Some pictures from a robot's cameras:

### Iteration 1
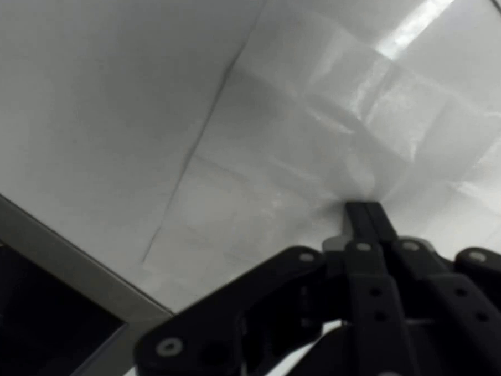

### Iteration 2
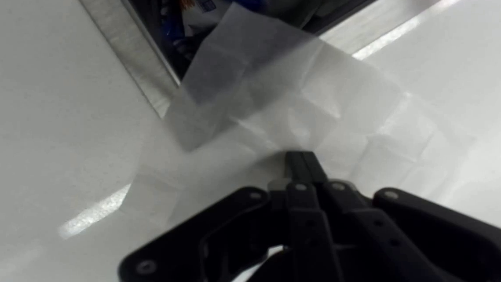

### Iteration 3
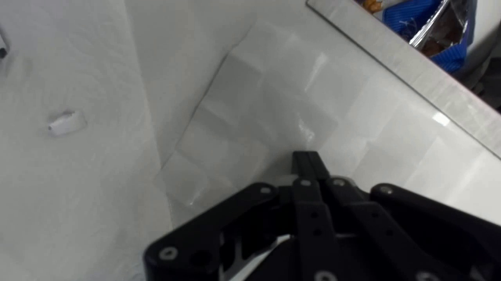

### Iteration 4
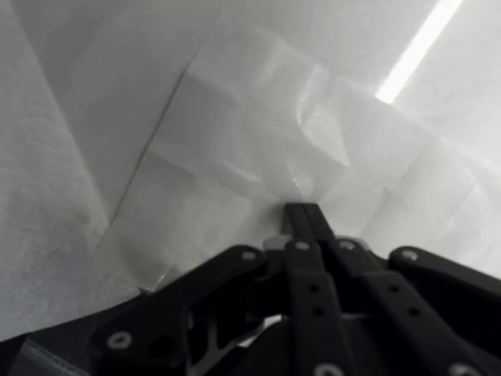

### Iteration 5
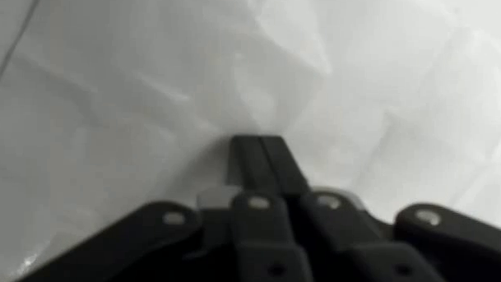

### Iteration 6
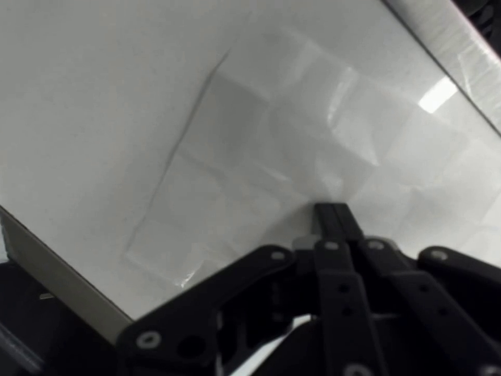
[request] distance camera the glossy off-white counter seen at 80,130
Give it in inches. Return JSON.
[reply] {"answer_in": 6.7}
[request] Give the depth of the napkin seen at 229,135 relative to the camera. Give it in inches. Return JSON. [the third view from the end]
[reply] {"answer_in": 6.3}
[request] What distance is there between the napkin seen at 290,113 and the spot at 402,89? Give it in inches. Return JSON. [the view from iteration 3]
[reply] {"answer_in": 2.6}
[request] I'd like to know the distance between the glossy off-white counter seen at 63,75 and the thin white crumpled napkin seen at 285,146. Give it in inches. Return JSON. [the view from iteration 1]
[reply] {"answer_in": 3.3}
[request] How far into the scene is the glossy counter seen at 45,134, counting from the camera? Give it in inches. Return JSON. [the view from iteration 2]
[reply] {"answer_in": 6.2}
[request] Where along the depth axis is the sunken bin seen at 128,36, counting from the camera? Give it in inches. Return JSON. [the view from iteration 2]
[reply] {"answer_in": 5.9}
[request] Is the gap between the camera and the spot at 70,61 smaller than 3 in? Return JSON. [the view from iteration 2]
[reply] {"answer": false}
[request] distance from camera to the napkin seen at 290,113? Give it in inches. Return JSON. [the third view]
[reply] {"answer_in": 6.8}
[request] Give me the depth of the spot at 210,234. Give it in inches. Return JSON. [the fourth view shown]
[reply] {"answer_in": 6.8}
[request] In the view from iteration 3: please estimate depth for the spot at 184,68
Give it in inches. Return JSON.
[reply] {"answer_in": 7.1}
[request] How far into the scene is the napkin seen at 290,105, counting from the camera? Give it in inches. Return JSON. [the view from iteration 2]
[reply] {"answer_in": 6.3}
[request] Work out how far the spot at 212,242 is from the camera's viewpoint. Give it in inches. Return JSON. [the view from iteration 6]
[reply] {"answer_in": 7.0}
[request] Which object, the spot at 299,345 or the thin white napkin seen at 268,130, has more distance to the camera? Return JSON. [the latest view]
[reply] {"answer": "thin white napkin seen at 268,130"}
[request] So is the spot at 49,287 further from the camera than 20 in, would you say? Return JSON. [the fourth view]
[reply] {"answer": false}
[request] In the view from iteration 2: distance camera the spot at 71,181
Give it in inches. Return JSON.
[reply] {"answer_in": 6.5}
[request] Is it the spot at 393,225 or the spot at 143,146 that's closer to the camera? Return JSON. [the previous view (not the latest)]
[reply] {"answer": "spot at 393,225"}
